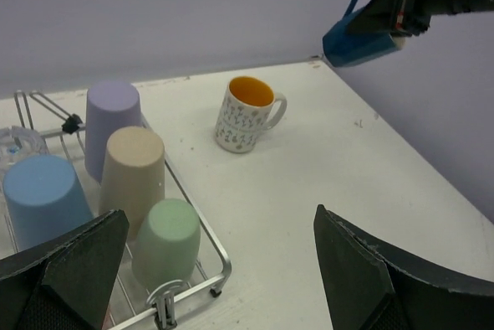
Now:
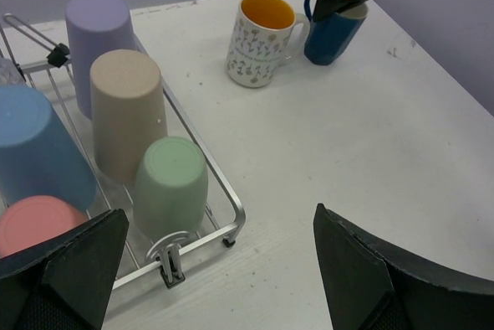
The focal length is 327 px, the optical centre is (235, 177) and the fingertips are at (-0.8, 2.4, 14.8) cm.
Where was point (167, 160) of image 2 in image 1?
[167, 218]
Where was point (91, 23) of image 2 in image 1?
[108, 105]
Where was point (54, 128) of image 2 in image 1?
[75, 191]
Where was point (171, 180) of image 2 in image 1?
[170, 235]
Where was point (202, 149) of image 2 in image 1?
[194, 207]
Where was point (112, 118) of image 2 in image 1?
[122, 182]
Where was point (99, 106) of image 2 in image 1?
[110, 172]
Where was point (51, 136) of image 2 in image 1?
[72, 198]
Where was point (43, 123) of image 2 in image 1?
[68, 187]
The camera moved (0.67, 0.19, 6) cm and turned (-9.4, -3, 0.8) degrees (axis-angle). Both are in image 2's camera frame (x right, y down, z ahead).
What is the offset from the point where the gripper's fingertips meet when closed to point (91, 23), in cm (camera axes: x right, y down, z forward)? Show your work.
Match in image 1: (108, 105)
Lens distortion: small
Corrected for the turn = (108, 105) rotated by (9.4, 3, -0.8) degrees = (120, 50)
Parallax in x = 120 - 91 = 29 px
Pixels from centre = 120 - 235 = -115 px
Depth = (focal length * move right - pixels from centre * move ahead) / parallax = (327 * 0.67 - (-115) * 6) / 29 = (219.09 - (-690)) / 29 = 909.09 / 29 = 31.3 cm
Right of the camera ≈ -13.9 cm
Down from the camera ≈ -14.9 cm
From the fingertips = (right, down, depth) - fingertips = (-13.9, -14.9, 31.3) - (-0.8, 2.4, 14.8) = (-13.1, -17.3, 16.5) cm
Would the fingertips close on that exact spot? no
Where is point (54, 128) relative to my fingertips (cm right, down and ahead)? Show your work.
Match in image 1: (75, 191)
Lens distortion: small
Corrected for the turn = (75, 191) rotated by (9.4, 3, -0.8) degrees = (95, 140)
Parallax in x = 95 - 54 = 41 px
Pixels from centre = 95 - 235 = -140 px
Depth = (focal length * move right - pixels from centre * move ahead) / parallax = (327 * 0.67 - (-140) * 6) / 41 = (219.09 - (-840)) / 41 = 1059.09 / 41 = 25.8 cm
Right of the camera ≈ -14.4 cm
Down from the camera ≈ -3.9 cm
From the fingertips = (right, down, depth) - fingertips = (-14.4, -3.9, 25.8) - (-0.8, 2.4, 14.8) = (-13.6, -6.3, 11.0) cm
Would the fingertips close on that exact spot? no
